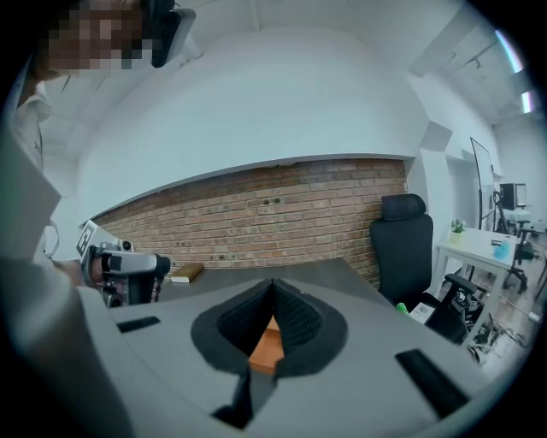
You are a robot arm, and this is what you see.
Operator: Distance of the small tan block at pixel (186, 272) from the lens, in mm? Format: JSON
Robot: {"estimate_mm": 754}
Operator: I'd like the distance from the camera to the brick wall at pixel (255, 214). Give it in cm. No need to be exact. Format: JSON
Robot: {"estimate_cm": 84}
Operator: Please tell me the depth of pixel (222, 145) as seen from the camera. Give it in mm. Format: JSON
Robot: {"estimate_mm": 679}
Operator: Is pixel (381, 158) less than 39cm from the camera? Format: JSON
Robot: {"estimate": false}
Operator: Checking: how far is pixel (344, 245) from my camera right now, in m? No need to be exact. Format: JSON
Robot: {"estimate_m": 0.81}
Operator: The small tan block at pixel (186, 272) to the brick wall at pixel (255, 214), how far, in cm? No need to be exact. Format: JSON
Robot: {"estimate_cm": 63}
